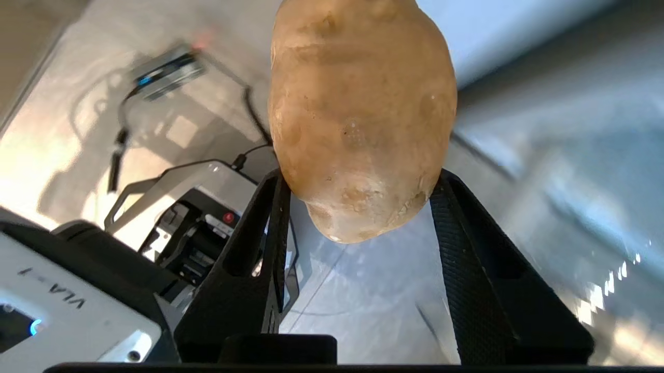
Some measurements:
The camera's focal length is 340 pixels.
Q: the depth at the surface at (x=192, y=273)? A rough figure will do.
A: 94 cm from the camera.
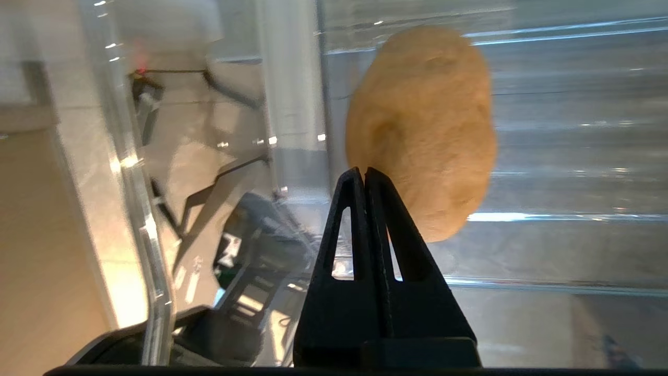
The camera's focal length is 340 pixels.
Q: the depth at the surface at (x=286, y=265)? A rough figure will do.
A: 97 cm from the camera.
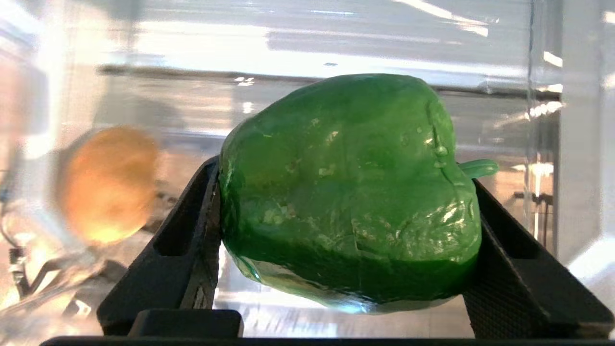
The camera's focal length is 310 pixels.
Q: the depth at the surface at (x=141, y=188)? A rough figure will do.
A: 23 cm from the camera.
